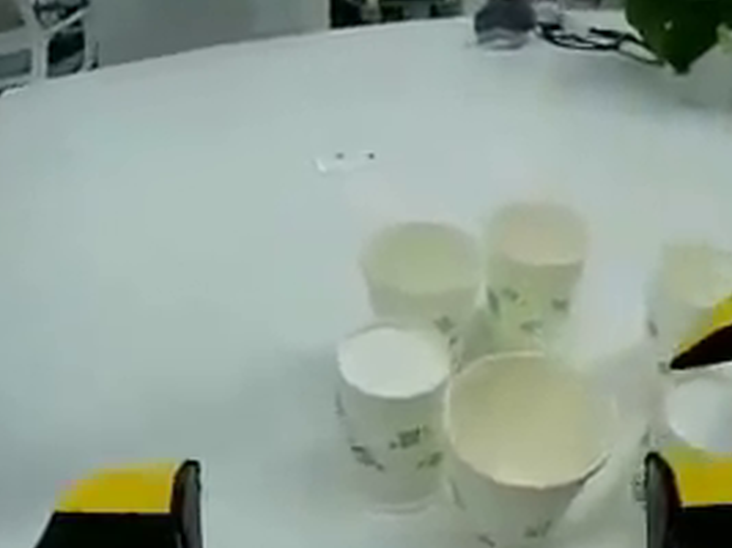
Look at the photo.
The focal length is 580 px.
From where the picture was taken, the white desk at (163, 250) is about 20 inches away.
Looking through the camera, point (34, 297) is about 18 inches away.
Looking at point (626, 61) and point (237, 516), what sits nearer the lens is point (237, 516).
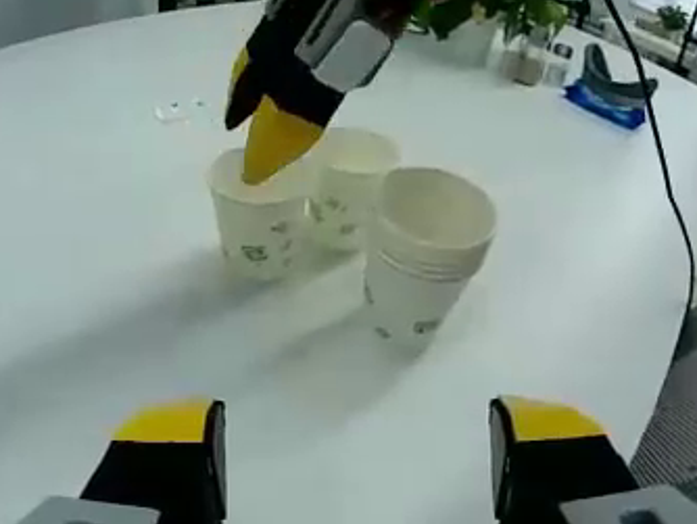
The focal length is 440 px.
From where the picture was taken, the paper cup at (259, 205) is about 11 inches away.
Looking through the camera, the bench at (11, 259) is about 12 inches away.
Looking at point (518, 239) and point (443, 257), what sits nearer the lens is point (443, 257).
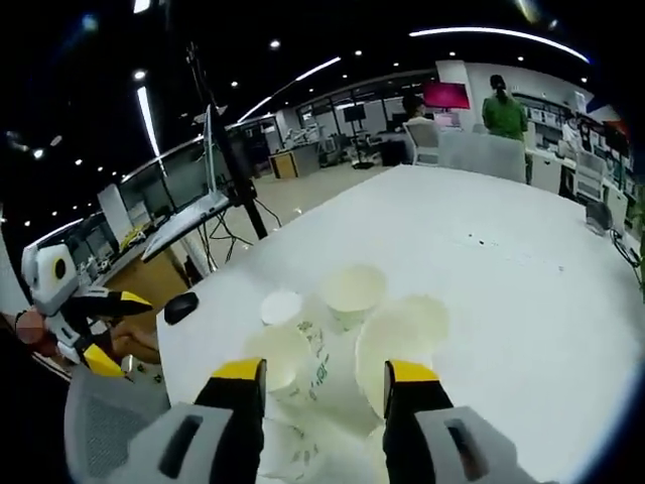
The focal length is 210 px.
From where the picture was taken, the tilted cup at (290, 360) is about 7 inches away.
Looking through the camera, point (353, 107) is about 133 inches away.
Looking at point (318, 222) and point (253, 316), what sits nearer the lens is point (253, 316).
